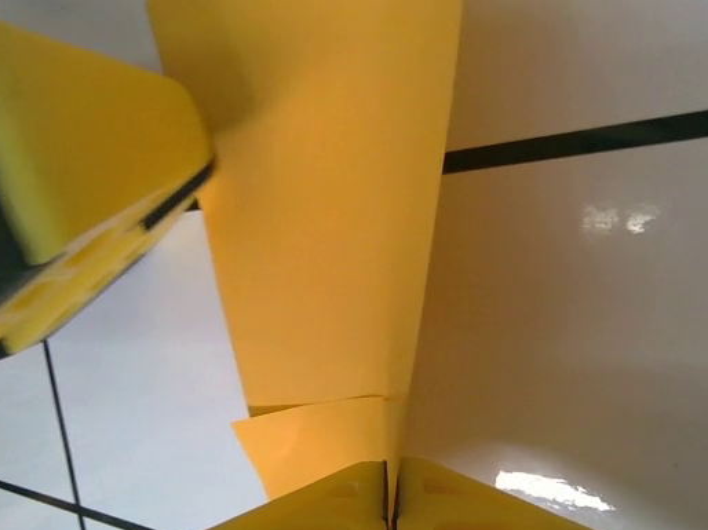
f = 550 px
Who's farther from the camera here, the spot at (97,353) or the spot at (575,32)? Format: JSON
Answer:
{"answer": "spot at (97,353)"}
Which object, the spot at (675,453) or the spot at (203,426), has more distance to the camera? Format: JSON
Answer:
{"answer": "spot at (203,426)"}
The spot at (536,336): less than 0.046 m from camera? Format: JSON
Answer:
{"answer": false}
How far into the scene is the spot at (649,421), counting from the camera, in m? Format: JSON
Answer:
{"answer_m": 0.088}
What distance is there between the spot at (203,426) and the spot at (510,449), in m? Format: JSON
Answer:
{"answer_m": 0.087}
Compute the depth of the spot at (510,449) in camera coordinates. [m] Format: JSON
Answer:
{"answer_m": 0.102}
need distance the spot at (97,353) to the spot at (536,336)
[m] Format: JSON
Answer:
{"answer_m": 0.137}
